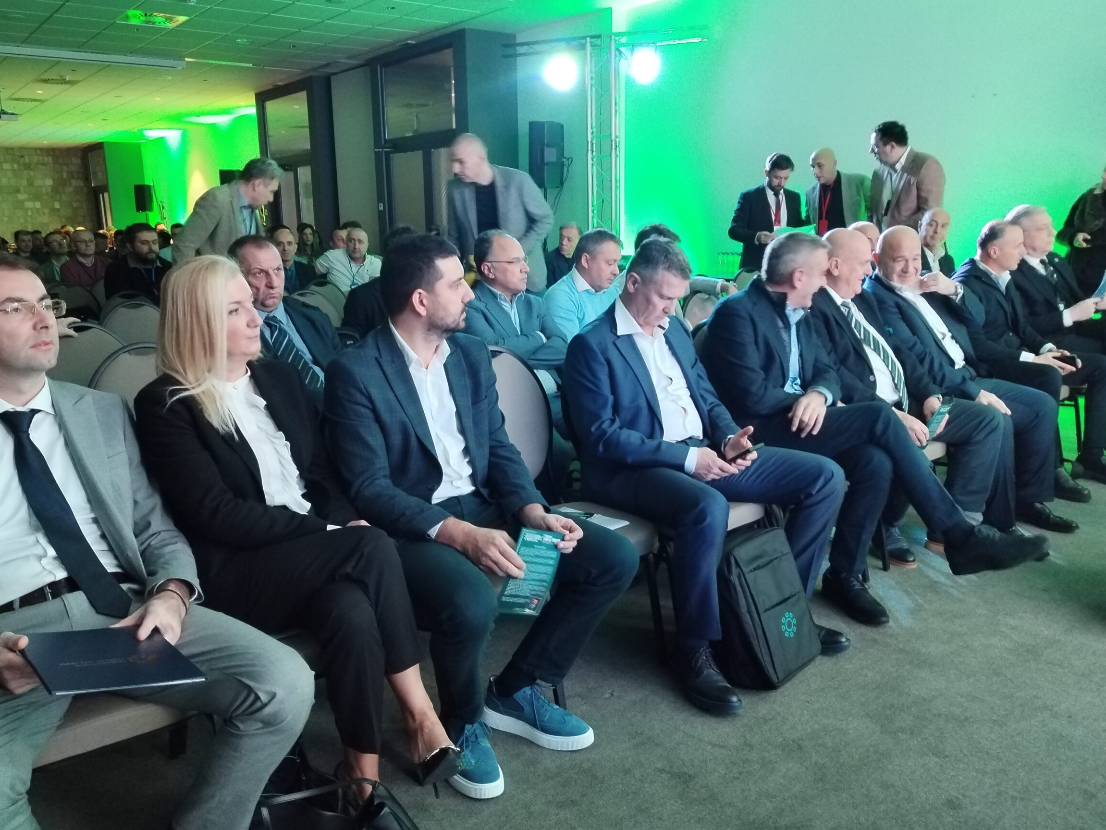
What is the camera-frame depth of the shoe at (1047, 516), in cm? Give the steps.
Edge pixels: (1016, 506), (1077, 529)
Real size across the line of sight ≈ 28.4 cm
Apparent size = √((1077 - 1016)² + (529 - 506)²) = 65 px
Focal length ≈ 920 px
Distance = focal length · real size / apparent size = 920 · 28.4 / 65 = 402.0 cm
